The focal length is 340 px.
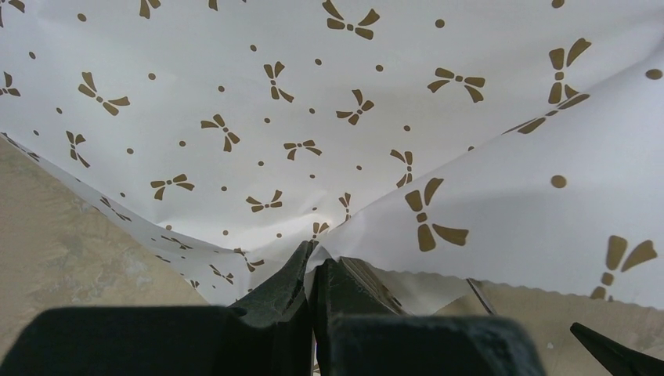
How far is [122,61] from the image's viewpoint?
166 millimetres

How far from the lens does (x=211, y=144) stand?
6.63 inches

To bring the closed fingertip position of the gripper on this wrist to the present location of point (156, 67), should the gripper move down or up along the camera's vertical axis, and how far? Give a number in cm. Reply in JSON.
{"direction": "up", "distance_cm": 8.4}

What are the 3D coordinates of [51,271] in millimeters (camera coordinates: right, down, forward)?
(-228, 64, 266)

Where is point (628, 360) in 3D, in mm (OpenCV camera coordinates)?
(166, 96, 190)

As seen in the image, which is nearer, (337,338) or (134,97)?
(337,338)

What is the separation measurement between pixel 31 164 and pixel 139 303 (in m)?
0.137

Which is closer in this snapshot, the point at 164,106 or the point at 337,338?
the point at 337,338

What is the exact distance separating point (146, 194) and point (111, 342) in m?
0.168

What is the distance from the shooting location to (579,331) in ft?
0.743

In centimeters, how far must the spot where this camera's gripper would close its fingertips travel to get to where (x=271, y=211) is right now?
3.7

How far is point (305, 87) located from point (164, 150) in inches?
3.25

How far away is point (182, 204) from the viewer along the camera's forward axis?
17.7 centimetres

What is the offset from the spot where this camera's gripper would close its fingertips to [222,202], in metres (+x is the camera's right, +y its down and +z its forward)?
(-0.051, -0.018, 0.025)

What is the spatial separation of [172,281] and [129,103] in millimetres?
154

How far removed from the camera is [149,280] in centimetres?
26.8

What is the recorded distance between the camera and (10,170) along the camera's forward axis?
0.857ft

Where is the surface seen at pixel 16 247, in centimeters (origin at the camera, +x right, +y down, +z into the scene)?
(-25.4, 4.4, 26.5)

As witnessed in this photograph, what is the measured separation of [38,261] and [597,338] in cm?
40.9

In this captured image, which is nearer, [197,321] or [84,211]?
[197,321]

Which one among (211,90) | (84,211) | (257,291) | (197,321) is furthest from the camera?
(84,211)

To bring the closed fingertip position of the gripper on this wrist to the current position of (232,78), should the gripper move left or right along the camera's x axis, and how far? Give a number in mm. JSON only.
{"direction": "left", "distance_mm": 41}

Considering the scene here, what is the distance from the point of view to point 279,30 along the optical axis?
0.144 meters

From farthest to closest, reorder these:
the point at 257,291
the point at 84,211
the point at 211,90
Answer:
the point at 84,211 > the point at 211,90 > the point at 257,291

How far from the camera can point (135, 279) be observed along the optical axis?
0.879ft

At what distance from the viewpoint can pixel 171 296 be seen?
26.9cm

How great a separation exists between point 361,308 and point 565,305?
0.277m
